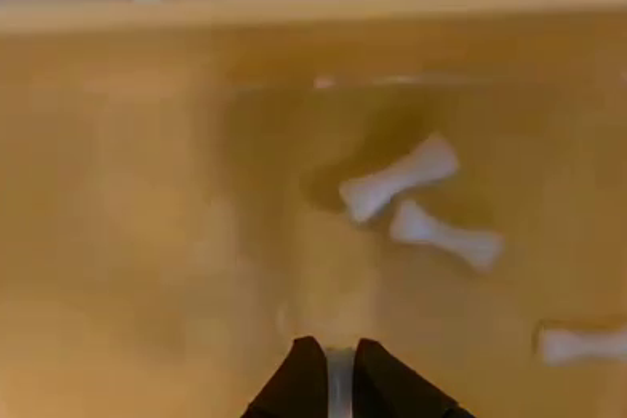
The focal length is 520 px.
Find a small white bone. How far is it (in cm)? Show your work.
Position in the image: (427, 164)
Edge pixels: (346, 206), (451, 148)
Span in pixels = sqrt((451 - 346)^2 + (206 - 148)^2) = 120 px
True span: about 2.4 cm
Distance = focal length * true span / span in pixels = 520 * 2.4 / 120 = 10.4 cm
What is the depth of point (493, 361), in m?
0.124
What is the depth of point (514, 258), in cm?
11.5
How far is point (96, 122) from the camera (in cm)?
10.7
